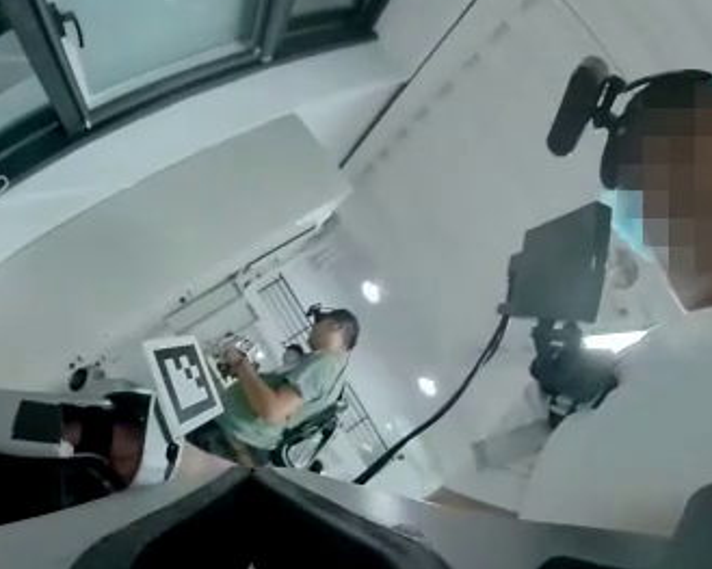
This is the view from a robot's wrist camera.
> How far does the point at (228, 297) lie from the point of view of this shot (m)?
1.29
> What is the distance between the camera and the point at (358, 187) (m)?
2.87
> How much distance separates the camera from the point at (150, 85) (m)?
0.93
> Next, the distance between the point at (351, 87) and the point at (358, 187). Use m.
1.41
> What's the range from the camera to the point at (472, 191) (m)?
2.12
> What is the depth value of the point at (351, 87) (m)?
1.45
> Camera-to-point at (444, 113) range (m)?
1.94
